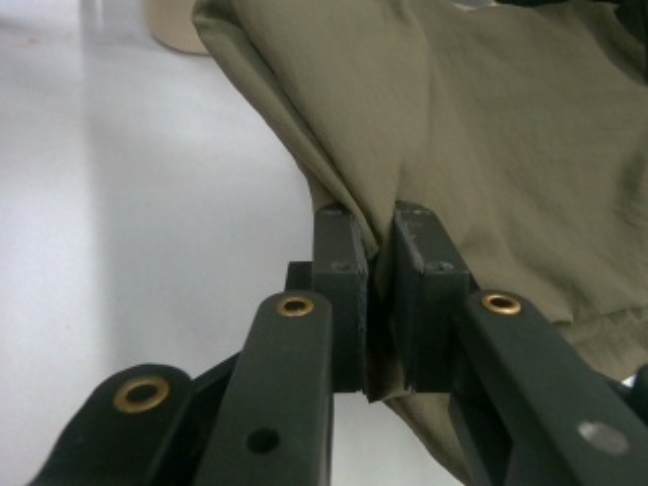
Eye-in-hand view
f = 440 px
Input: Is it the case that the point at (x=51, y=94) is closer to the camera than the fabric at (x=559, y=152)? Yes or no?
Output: No.
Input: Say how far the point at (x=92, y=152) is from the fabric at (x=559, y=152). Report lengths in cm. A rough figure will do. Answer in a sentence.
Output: Measured in 3D, the distance from the point at (x=92, y=152) to the fabric at (x=559, y=152) is 24 centimeters.
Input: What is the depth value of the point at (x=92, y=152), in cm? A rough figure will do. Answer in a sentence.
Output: The camera sees the point at (x=92, y=152) at a depth of 25 centimeters.
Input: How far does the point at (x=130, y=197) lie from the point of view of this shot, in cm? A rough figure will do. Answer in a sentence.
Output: Along the camera's viewing axis, the point at (x=130, y=197) is 24 centimeters out.
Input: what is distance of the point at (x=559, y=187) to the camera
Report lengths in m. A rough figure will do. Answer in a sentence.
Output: From where the picture was taken, the point at (x=559, y=187) is about 0.17 meters away.
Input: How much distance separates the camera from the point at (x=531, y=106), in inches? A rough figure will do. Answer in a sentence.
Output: In this image, the depth of the point at (x=531, y=106) is roughly 7 inches.
